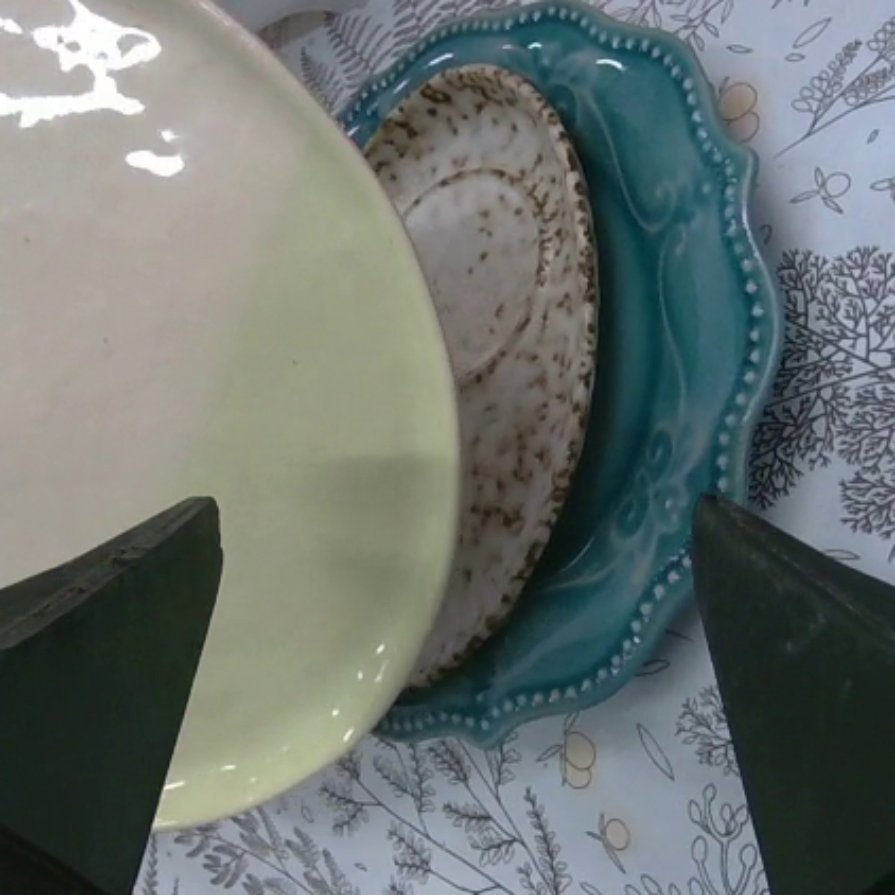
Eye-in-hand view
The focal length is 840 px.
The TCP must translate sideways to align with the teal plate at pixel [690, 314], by 5.1 cm right.
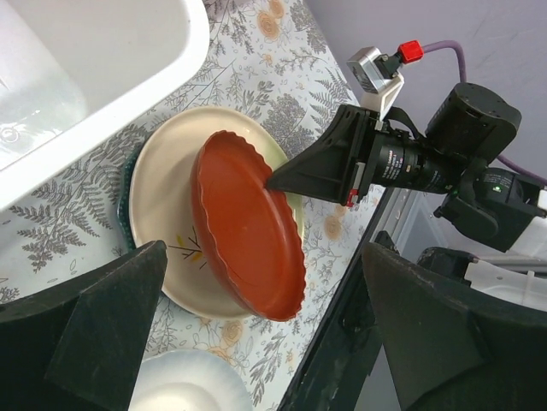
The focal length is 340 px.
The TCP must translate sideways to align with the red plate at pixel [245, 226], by 2.0 cm left.
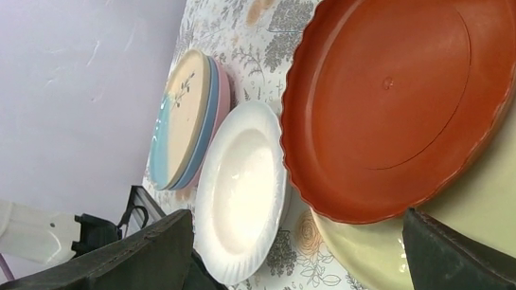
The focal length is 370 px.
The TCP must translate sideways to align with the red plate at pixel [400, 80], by 5.8 cm right.
